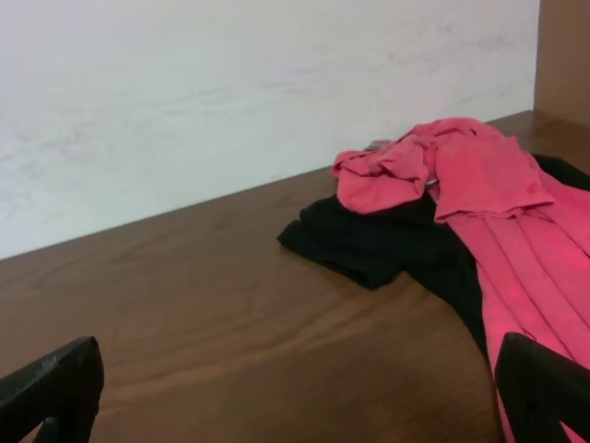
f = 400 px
Query: How far do the fingertips need to slide left or right to match up with the coral cloth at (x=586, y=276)? Round it.
Result: right by 22 cm
Query: Am I, at my fingertips, closer than 10 cm to the black garment at (x=389, y=241)? (yes/no)
Result: no
Query: I need the approach-axis distance from the fingertips to the coral cloth. Round it.
Result: approximately 19 cm
